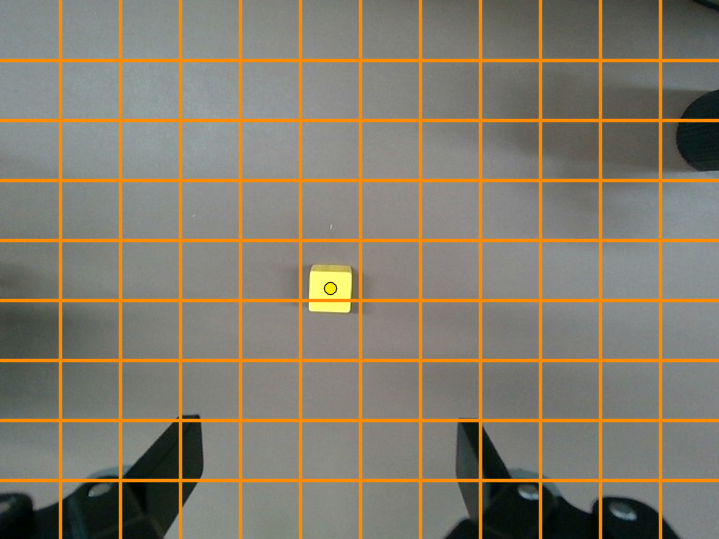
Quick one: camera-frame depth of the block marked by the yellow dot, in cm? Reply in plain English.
The range from the camera to the block marked by the yellow dot is 52 centimetres.
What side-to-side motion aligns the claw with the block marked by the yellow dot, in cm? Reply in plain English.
The TCP must translate sideways to align with the block marked by the yellow dot, by 2 centimetres to the left.
